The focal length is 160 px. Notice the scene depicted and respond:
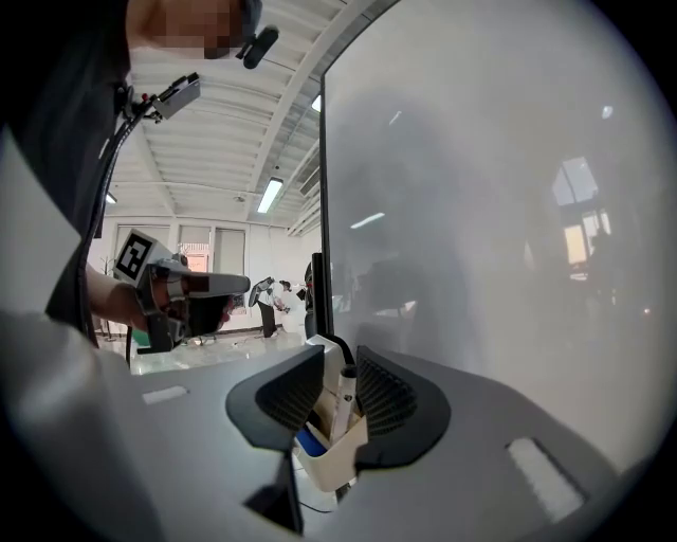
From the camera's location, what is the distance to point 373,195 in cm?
18.0

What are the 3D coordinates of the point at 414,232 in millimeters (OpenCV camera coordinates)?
(69, -33, 142)

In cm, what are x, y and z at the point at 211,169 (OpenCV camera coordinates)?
(-198.6, -147.9, 180.0)

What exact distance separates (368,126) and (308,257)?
12.904 feet

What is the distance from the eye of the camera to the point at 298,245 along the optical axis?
14.287 ft

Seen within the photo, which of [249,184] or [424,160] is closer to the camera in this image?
[424,160]

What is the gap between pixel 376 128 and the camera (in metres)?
0.17

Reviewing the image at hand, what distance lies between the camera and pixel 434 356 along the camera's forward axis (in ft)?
0.40

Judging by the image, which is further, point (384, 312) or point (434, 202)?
point (384, 312)

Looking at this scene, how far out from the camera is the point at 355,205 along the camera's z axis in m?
0.20

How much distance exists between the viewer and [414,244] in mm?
143

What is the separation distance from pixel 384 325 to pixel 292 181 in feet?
8.97

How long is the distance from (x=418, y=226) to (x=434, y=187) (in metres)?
0.04

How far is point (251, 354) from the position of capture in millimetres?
2143

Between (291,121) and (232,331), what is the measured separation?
13.906ft

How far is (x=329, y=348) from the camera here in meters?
0.15

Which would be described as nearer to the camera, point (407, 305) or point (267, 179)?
point (407, 305)
